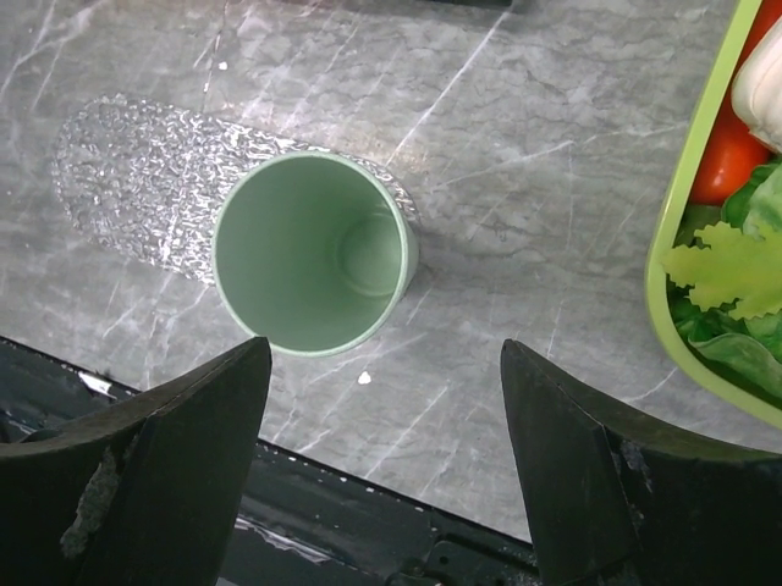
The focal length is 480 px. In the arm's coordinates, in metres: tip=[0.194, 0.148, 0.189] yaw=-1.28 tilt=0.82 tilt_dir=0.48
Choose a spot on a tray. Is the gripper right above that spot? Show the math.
Tray: at (764, 408)
Spot straight below the gripper: (449, 297)
Error right in the picture: about 0.157 m
Error up in the picture: about -0.043 m
Picture right, in the arm's axes = (cos(yaw), sin(yaw)) = (cos(-1.28), sin(-1.28)) = (0.287, -0.958)
Picture up, in the arm's axes = (-sin(yaw), cos(yaw)) = (0.958, 0.287)
Move = error right * picture right + error up * picture up = 0.157 * (0.287, -0.958) + (-0.043) * (0.958, 0.287) = (0.004, -0.163) m
New position = tip + move = (0.194, 0.148) + (0.004, -0.163) = (0.198, -0.015) m
Distance to move = sqrt(0.004^2 + (-0.163)^2) = 0.163 m
Lined up (within 0.02 m)? 0.163 >= 0.02, so no
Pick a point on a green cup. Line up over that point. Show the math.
Green cup: at (315, 247)
Spot straight below the gripper: (449, 297)
Error right in the picture: about -0.077 m
Error up in the picture: about 0.033 m
Picture right, in the arm's axes = (cos(yaw), sin(yaw)) = (cos(-1.28), sin(-1.28)) = (0.287, -0.958)
Picture up, in the arm's axes = (-sin(yaw), cos(yaw)) = (0.958, 0.287)
Move = error right * picture right + error up * picture up = -0.077 * (0.287, -0.958) + 0.033 * (0.958, 0.287) = (0.010, 0.083) m
New position = tip + move = (0.194, 0.148) + (0.010, 0.083) = (0.204, 0.231) m
Distance to move = sqrt(0.010^2 + 0.083^2) = 0.084 m
Already lined up (within 0.02 m)? 0.084 >= 0.02, so no
